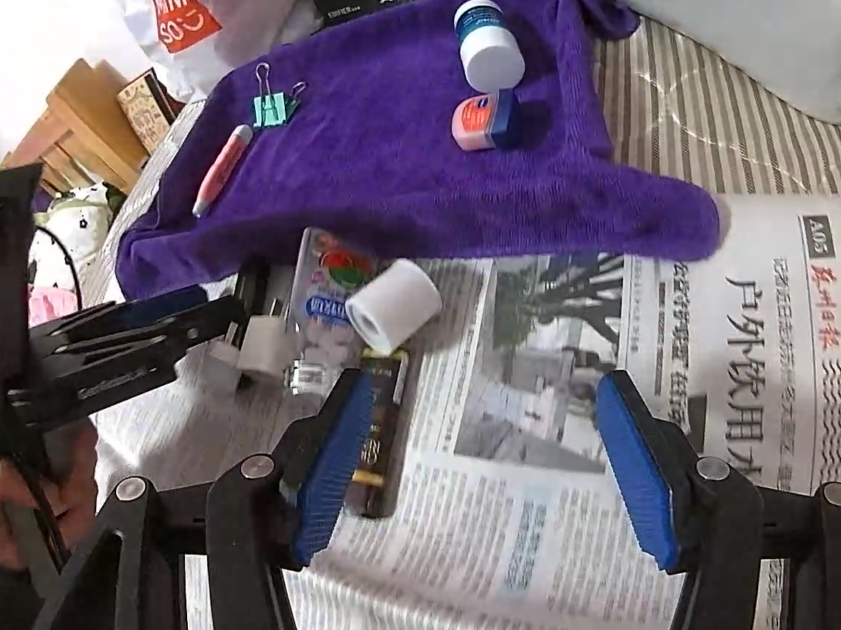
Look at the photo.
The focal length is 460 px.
Measured across, the white tape roll at (399, 301) comes to 2.8cm.
Weighing the newspaper against the white tape roll at (399, 301) for camera distance, the nearer is the newspaper.
